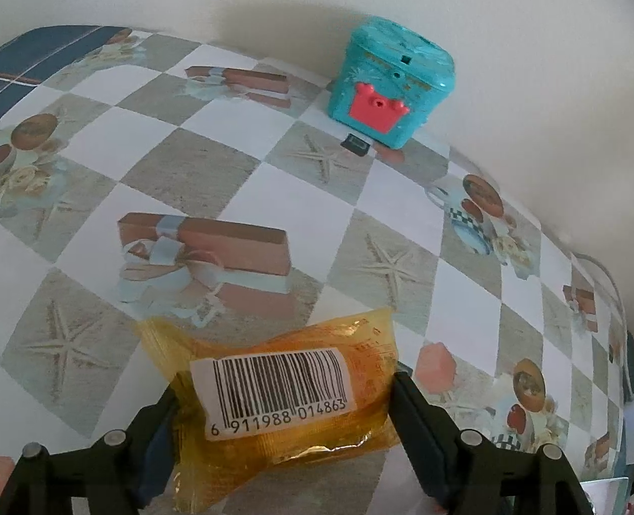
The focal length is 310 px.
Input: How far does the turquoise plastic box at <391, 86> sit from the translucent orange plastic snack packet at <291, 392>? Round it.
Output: 20 centimeters.
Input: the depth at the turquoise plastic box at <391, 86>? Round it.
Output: 19 centimeters.
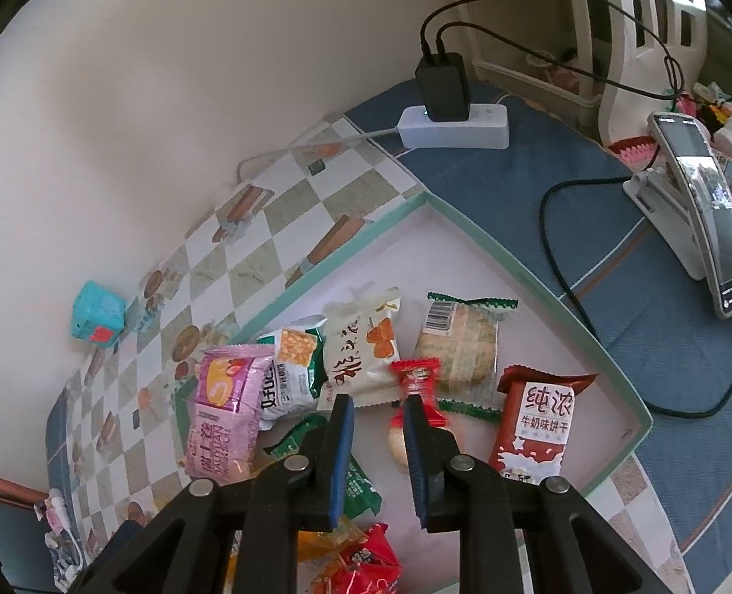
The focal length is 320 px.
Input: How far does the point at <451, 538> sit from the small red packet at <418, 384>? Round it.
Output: 10 centimeters.
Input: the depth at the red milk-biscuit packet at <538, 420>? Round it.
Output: 14 centimeters.
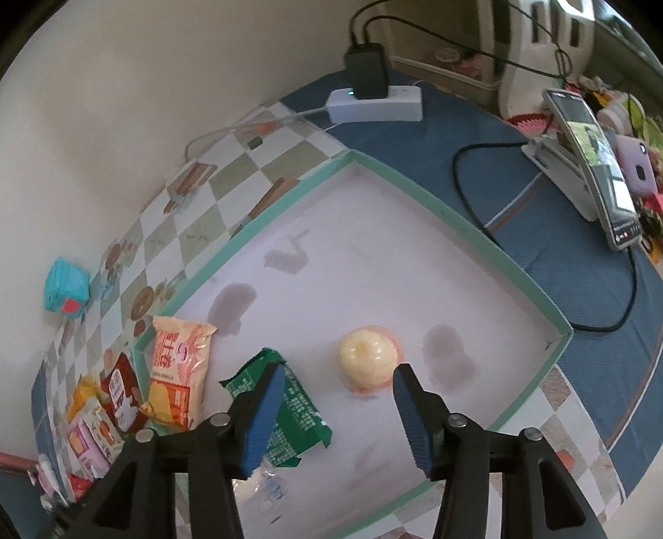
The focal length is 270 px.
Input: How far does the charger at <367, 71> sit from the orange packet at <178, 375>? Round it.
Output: 34 centimeters.
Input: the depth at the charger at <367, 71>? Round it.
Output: 23 centimeters.
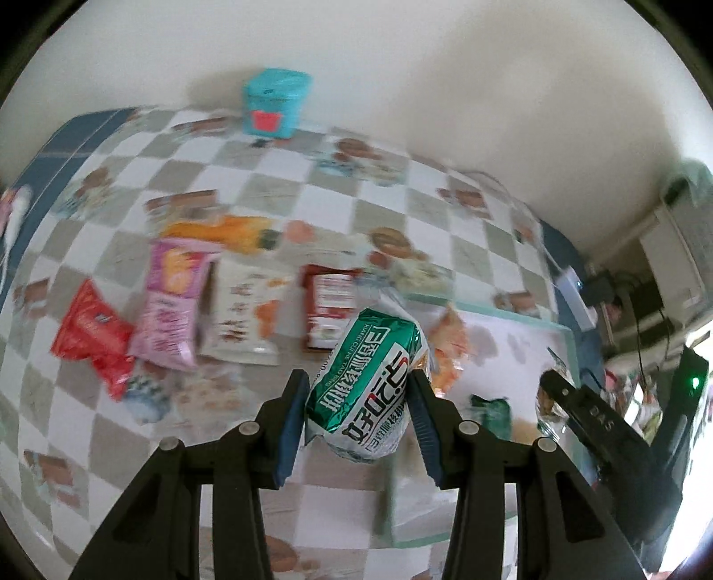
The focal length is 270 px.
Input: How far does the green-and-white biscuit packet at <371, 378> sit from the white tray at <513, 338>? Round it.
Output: 28 centimeters.
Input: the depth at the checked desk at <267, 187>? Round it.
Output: 28 centimeters.
